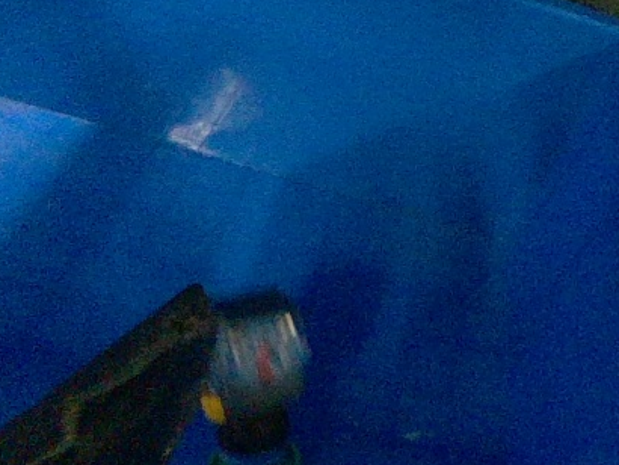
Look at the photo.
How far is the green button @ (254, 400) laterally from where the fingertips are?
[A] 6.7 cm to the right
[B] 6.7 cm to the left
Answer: [B] 6.7 cm to the left
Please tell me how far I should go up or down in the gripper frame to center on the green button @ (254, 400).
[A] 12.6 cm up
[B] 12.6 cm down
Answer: [B] 12.6 cm down
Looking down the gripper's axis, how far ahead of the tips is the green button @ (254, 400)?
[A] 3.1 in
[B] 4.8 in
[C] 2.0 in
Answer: [A] 3.1 in
